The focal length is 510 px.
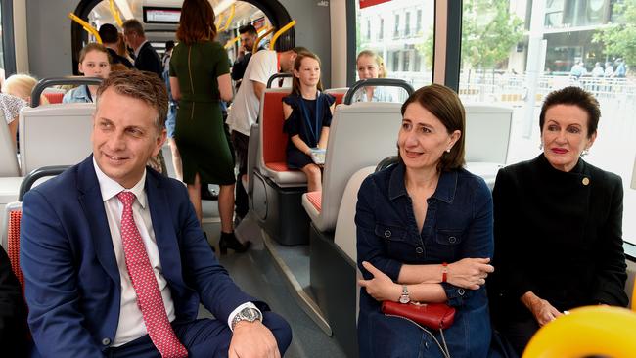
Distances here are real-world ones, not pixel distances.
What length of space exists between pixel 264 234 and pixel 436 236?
264 cm

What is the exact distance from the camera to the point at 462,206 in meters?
1.74

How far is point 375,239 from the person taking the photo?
1.81 meters

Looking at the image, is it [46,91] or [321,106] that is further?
[46,91]

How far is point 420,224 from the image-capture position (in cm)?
178

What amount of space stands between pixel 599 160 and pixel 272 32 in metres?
5.19

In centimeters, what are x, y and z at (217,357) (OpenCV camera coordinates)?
(-31, 55, 160)

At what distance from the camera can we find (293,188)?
393 centimetres

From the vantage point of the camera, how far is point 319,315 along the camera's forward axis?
2879mm

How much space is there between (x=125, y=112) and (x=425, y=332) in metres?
1.14

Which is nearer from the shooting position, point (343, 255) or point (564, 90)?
point (564, 90)

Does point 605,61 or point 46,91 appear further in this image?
point 46,91

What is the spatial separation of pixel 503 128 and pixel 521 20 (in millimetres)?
946

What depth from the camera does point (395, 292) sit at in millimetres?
1701

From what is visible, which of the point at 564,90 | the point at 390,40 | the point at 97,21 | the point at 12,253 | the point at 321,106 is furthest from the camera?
the point at 97,21

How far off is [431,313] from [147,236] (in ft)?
3.06

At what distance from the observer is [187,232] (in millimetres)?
1755

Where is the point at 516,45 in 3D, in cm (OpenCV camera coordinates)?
(138, -93, 359)

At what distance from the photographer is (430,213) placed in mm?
1751

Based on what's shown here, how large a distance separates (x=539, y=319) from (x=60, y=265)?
1.56 m

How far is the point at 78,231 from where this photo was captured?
147cm

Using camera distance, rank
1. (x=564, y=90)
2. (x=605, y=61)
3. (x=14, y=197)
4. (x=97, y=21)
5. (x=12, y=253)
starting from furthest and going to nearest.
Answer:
(x=97, y=21)
(x=605, y=61)
(x=14, y=197)
(x=564, y=90)
(x=12, y=253)

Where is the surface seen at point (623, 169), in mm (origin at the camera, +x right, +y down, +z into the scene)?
(1508, -46, 2539)
